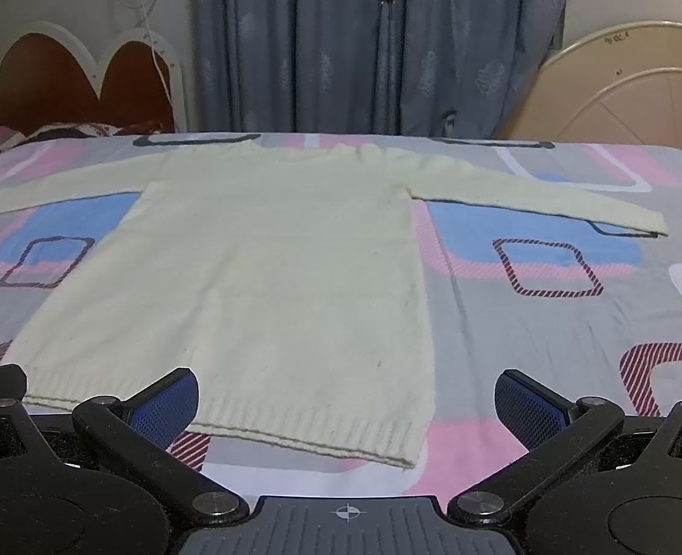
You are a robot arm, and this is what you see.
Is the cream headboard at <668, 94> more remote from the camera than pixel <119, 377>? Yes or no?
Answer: Yes
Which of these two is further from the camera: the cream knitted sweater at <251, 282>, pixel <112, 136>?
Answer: Pixel <112, 136>
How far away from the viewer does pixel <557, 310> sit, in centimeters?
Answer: About 33.6 cm
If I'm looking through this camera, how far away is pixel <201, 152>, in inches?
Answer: About 25.5 in
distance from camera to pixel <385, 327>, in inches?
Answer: About 12.9 in
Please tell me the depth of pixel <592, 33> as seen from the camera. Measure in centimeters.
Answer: About 124.4 cm
